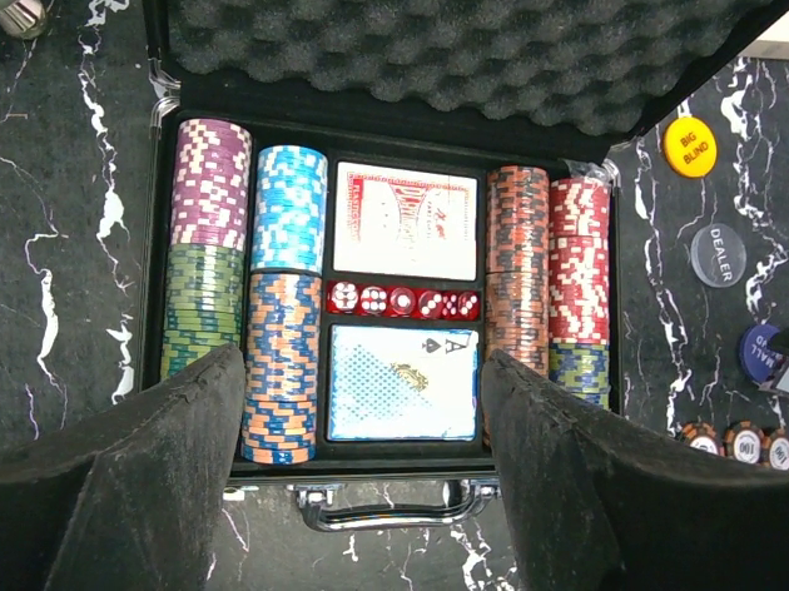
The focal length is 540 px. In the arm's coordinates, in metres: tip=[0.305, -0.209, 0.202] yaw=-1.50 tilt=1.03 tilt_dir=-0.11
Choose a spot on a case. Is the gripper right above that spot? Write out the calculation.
Case: pixel (654, 39)
Spot straight below the gripper: (289, 361)
Error right in the image ~ 0.181 m
Error up in the image ~ 0.171 m
Image right, in the arm's axes = (cos(yaw), sin(yaw)) = (cos(-1.50), sin(-1.50)) = (0.071, -0.997)
Image up, in the arm's axes = (-sin(yaw), cos(yaw)) = (0.997, 0.071)
Move = error right * image right + error up * image up = 0.181 * (0.071, -0.997) + 0.171 * (0.997, 0.071) = (0.183, -0.168) m
New position = tip + move = (0.305, -0.209) + (0.183, -0.168) = (0.488, -0.377) m
Length of the move = sqrt(0.183**2 + (-0.168)**2) = 0.248 m
Lined up (within 0.02 m)? 0.248 >= 0.02, so no
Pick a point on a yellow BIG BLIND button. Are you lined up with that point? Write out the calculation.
Yellow BIG BLIND button: pixel (690, 152)
Spot straight below the gripper: (289, 361)
Error right in the image ~ 0.316 m
Error up in the image ~ 0.164 m
Image right, in the arm's axes = (cos(yaw), sin(yaw)) = (cos(-1.50), sin(-1.50)) = (0.071, -0.997)
Image up, in the arm's axes = (-sin(yaw), cos(yaw)) = (0.997, 0.071)
Move = error right * image right + error up * image up = 0.316 * (0.071, -0.997) + 0.164 * (0.997, 0.071) = (0.186, -0.303) m
New position = tip + move = (0.305, -0.209) + (0.186, -0.303) = (0.491, -0.512) m
Length of the move = sqrt(0.186**2 + (-0.303)**2) = 0.356 m
Lined up (within 0.02 m)? 0.356 >= 0.02, so no
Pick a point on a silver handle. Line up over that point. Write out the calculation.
Silver handle: pixel (470, 493)
Spot straight below the gripper: (289, 361)
Error right in the image ~ 0.125 m
Error up in the image ~ -0.085 m
Image right, in the arm's axes = (cos(yaw), sin(yaw)) = (cos(-1.50), sin(-1.50)) = (0.071, -0.997)
Image up, in the arm's axes = (-sin(yaw), cos(yaw)) = (0.997, 0.071)
Move = error right * image right + error up * image up = 0.125 * (0.071, -0.997) + (-0.085) * (0.997, 0.071) = (-0.076, -0.131) m
New position = tip + move = (0.305, -0.209) + (-0.076, -0.131) = (0.229, -0.340) m
Length of the move = sqrt((-0.076)**2 + (-0.131)**2) = 0.151 m
Lined up already (within 0.02 m)? 0.151 >= 0.02, so no
